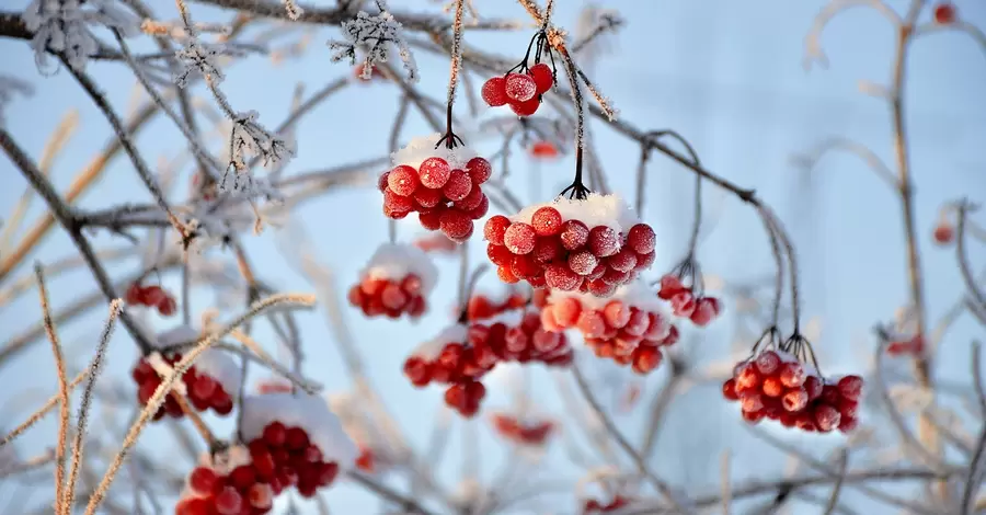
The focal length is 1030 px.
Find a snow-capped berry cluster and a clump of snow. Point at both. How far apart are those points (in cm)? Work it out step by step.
Snow-capped berry cluster: at (571, 245), depth ≈ 29.0 cm
Clump of snow: at (588, 212), depth ≈ 29.7 cm
Offset in the image plane ≈ 1.1 cm
Depth offset = 29.7 - 29.0 = 0.7 cm
Total distance = sqrt(offset in the image plane^2 + depth offset^2) = sqrt(1.1^2 + 0.7^2) = 1.3 cm
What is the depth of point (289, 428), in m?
0.402
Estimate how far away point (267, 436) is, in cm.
39.7
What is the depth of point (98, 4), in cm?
37.2
